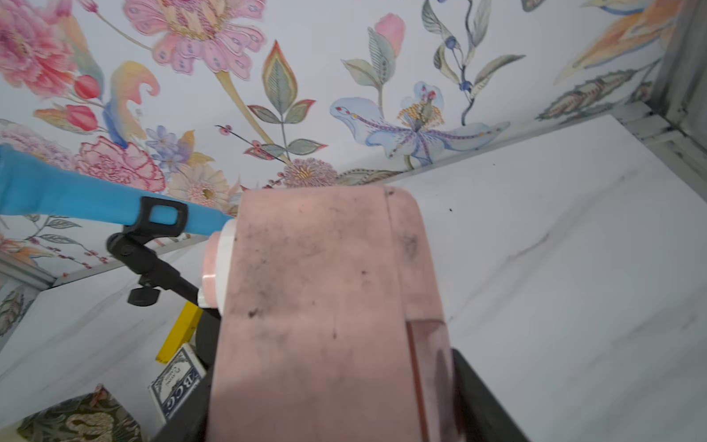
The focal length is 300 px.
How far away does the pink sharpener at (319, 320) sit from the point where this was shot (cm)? 7.9 cm
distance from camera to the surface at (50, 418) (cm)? 28.2 cm
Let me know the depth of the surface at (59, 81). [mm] 338 mm
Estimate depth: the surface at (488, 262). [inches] 13.0 in
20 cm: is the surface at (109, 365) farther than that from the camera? Yes
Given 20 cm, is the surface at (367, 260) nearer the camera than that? Yes
